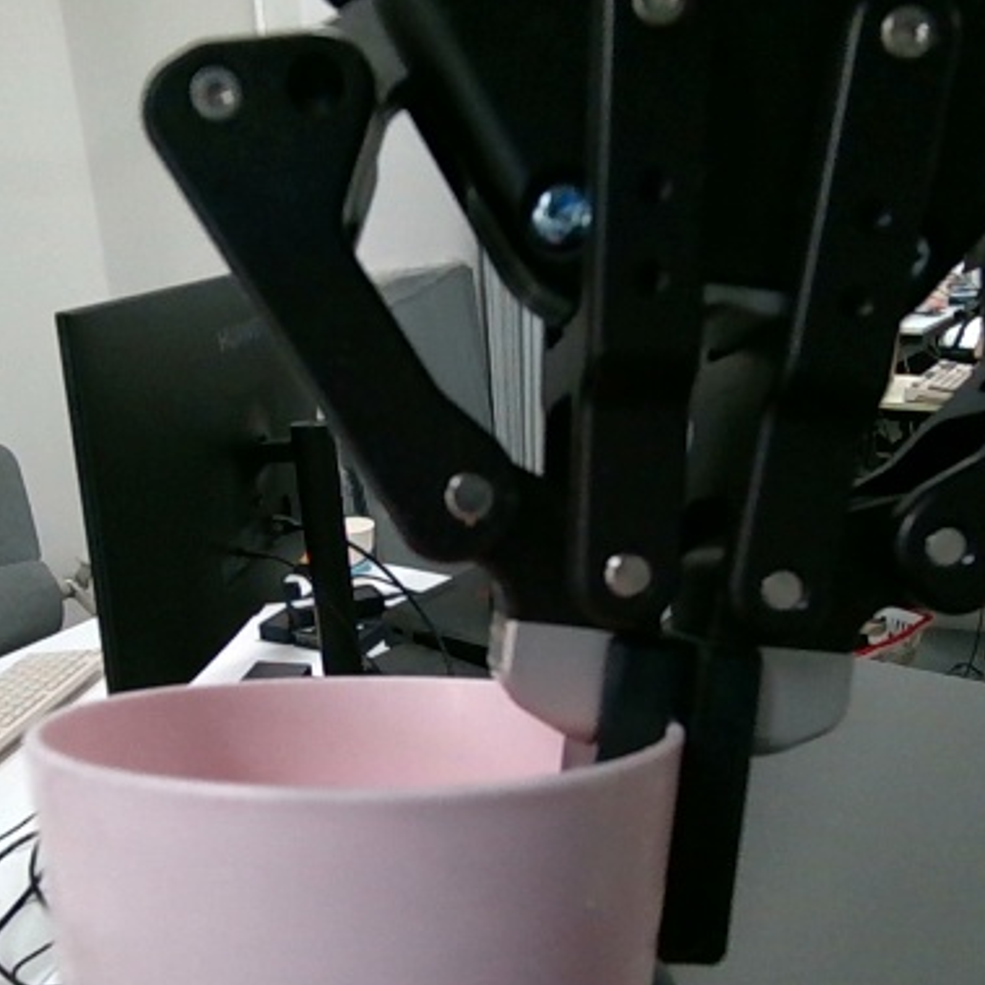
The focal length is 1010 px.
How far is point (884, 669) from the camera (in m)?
1.14
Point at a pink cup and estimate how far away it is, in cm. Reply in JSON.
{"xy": [359, 929], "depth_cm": 9.4}
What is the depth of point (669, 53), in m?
0.10
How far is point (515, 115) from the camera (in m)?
0.11
